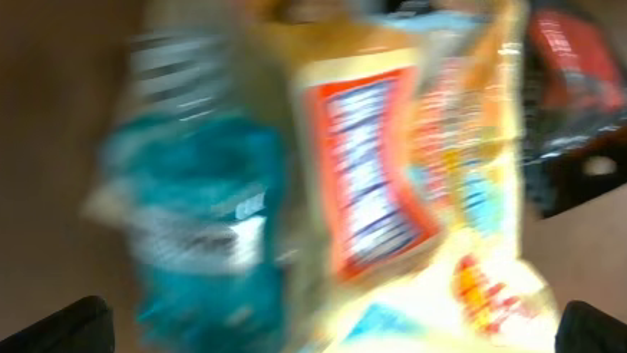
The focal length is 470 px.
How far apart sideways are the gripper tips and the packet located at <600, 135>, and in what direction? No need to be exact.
Right by 13 cm.
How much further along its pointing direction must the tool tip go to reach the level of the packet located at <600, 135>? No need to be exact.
Roughly 14 cm.
